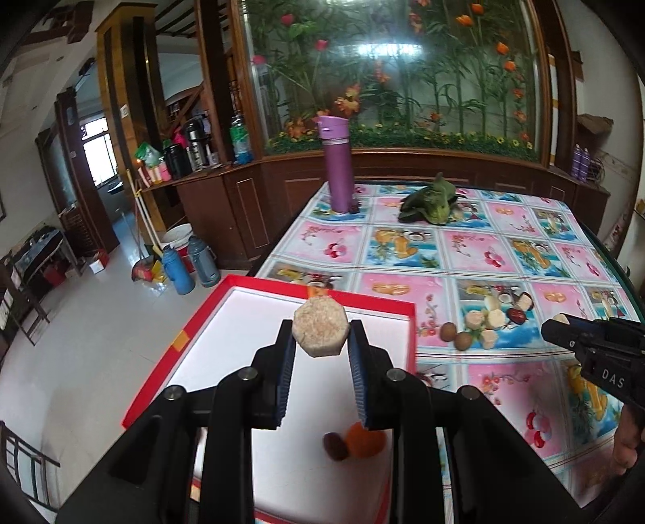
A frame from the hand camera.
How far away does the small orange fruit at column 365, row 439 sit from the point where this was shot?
Approx. 0.160 m.
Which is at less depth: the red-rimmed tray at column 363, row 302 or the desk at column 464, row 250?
The red-rimmed tray.
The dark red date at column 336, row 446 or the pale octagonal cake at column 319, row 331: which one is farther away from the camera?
The dark red date.
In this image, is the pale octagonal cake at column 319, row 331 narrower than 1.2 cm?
No.
